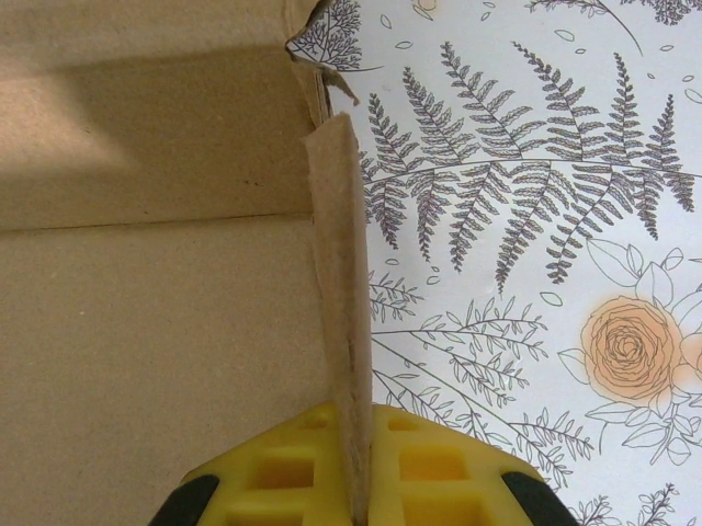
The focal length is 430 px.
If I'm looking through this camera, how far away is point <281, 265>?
That's 0.136 m.
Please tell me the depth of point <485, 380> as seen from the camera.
Depth: 0.159 m.
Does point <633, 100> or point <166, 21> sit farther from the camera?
That would be point <633, 100>.
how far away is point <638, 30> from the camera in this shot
Roughly 0.178 m.
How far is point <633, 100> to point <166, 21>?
That's roughly 0.181 m.
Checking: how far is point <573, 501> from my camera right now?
The camera is 0.156 m from point <573, 501>.
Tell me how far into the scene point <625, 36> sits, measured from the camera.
Its depth is about 0.178 m.
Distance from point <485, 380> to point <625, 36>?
Just about 0.155 m.
